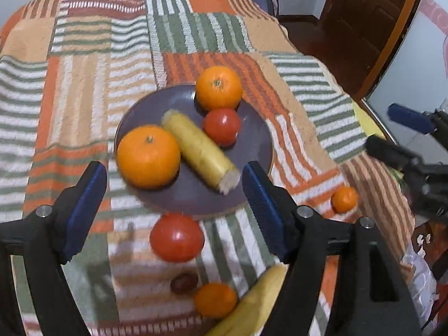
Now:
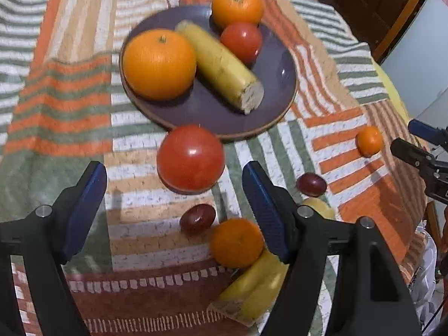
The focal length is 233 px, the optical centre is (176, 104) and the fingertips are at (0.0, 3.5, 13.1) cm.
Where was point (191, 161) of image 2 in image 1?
[176, 243]
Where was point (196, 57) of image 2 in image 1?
[179, 149]
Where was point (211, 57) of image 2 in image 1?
[193, 149]
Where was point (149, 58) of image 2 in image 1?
[138, 157]
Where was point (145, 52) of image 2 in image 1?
[135, 151]
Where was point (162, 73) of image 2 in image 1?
[151, 170]
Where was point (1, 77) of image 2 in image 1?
[10, 157]
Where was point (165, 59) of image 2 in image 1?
[152, 158]
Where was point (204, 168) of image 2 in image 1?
[186, 249]
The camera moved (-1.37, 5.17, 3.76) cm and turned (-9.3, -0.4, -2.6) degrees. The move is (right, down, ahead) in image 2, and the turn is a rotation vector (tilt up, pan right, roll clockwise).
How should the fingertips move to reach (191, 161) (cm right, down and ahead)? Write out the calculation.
In image 1: (176, 243)
Lens distortion: too large to triangulate
Estimated depth ≈ 14.8 cm
Right of the camera = (x − centre x) × depth / focal length = (191 − 176) × 14.8 / 233 = 1.0 cm
Down from the camera = (y − centre y) × depth / focal length = (161 − 104) × 14.8 / 233 = 3.6 cm
Offset = (right, down, depth) − fingertips = (1.0, 3.6, 14.8) − (0.0, 3.5, 13.1) = (1.0, 0.1, 1.7) cm
Between the fingers? no
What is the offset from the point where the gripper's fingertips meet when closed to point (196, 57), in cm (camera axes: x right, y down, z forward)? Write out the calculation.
In image 1: (179, 149)
Lens distortion: small
Corrected for the turn = (179, 149) rotated by (9.3, 0.4, 2.6) degrees = (179, 111)
Shift in y = 111 − 57 = 54 px
Pixels from centre = 111 − 104 = 7 px
Depth = (focal length × move down − pixels from centre × move ahead) / shift = (233 × 5.17 − 7 × 3.76) / 54 = (1204.61 − 26.32) / 54 = 1178.29 / 54 = 21.8 cm
Right of the camera = (x − centre x) × depth / focal length = (196 − 176) × 21.8 / 233 = 1.9 cm
Down from the camera = (y − centre y) × depth / focal length = (57 − 104) × 21.8 / 233 = -4.4 cm
Offset = (right, down, depth) − fingertips = (1.9, -4.4, 21.8) − (0.0, 3.5, 13.1) = (1.9, -7.9, 8.7) cm
Between the fingers? no
